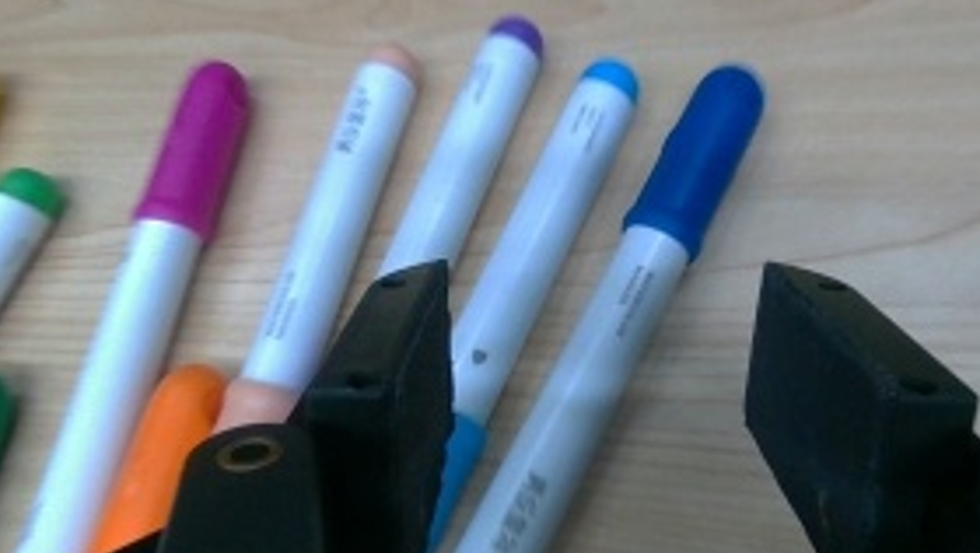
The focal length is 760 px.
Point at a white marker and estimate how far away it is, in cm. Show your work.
Location: (526, 502)
Edge pixels: (563, 350), (626, 382)
Size in pixels = √((626 - 563)² + (382 - 350)²) = 71 px
Physical size ≈ 1.4 cm
Depth = focal length × physical size / size in pixels = 760 × 1.4 / 71 = 15.0 cm
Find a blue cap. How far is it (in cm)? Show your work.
Location: (712, 134)
Edge pixels: (669, 140), (732, 170)
Size in pixels = √((732 - 669)² + (170 - 140)²) = 70 px
Physical size ≈ 1.5 cm
Depth = focal length × physical size / size in pixels = 760 × 1.5 / 70 = 16.3 cm
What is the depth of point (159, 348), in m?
0.168
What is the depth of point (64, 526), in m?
0.150
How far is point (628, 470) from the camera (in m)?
0.152
